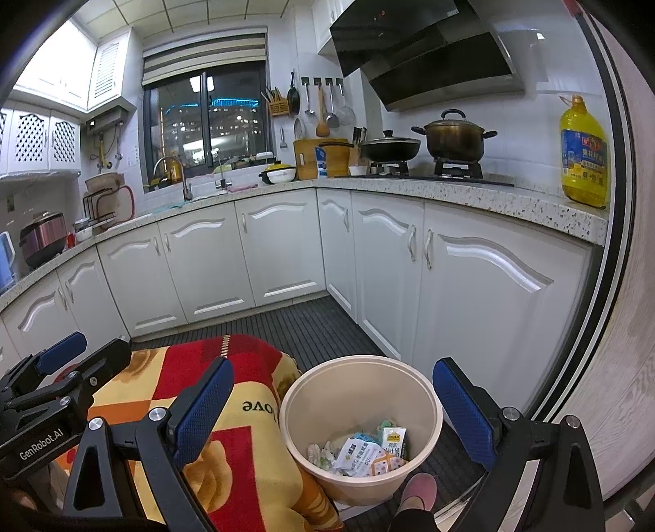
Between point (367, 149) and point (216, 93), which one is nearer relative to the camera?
point (367, 149)

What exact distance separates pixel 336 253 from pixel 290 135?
1.092 meters

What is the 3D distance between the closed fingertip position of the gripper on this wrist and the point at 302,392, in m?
0.350

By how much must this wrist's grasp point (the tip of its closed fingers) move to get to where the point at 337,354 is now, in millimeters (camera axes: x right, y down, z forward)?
(36, 259, 1023)

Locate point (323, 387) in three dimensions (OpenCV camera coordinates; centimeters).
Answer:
(-1.3, 19.2, 47.5)

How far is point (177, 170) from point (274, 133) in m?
0.778

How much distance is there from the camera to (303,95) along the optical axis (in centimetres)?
134.9

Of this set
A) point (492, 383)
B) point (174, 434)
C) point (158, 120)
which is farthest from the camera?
point (158, 120)

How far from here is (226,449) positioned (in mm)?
245

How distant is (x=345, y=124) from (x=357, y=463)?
1.831 metres

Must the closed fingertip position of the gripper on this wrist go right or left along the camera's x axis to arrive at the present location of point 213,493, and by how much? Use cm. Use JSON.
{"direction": "left", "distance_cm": 12.8}

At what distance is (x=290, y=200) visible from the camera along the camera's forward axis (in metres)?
1.346

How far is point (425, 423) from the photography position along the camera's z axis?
1.278ft

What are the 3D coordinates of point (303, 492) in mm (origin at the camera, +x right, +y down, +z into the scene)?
(-35, 263, 251)

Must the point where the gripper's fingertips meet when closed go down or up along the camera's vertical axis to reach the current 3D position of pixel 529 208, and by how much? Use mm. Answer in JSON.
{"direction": "up", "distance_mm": 172}

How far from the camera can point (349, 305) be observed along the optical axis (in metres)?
1.312

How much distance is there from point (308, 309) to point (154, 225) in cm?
105.2

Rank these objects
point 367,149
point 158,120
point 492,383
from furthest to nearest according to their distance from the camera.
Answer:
point 158,120 → point 367,149 → point 492,383

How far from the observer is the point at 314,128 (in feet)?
4.792

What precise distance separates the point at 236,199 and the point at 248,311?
687 millimetres

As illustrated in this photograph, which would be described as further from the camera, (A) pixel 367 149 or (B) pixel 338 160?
(B) pixel 338 160

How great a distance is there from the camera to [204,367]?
388 mm

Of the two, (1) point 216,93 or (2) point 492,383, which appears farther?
(1) point 216,93

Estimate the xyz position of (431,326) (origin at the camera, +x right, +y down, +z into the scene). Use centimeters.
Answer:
(29.9, 10.4, 69.4)

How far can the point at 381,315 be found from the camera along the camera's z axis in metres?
1.002

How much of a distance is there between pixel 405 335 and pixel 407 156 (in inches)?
32.85

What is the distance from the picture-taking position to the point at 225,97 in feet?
4.786
